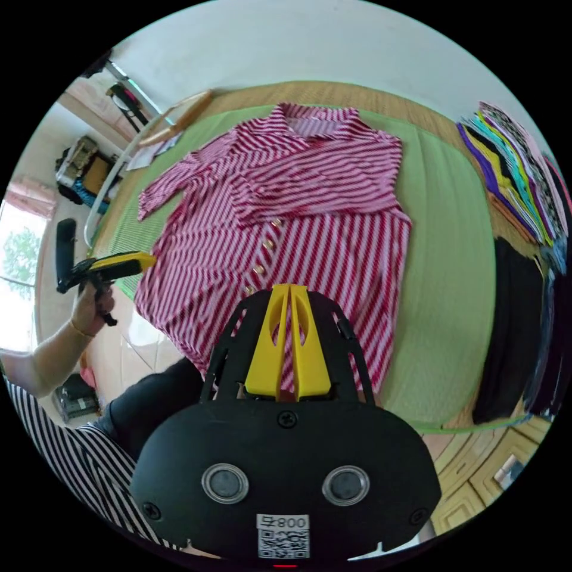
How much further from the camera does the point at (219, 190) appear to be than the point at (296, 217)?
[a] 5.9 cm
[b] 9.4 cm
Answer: a
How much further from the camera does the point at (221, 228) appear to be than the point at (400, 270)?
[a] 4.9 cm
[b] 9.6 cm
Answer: b
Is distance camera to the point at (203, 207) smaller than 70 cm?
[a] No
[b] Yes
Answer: b
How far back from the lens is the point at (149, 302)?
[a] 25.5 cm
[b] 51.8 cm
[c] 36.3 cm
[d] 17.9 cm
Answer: c
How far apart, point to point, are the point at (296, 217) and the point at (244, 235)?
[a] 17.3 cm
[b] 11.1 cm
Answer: b
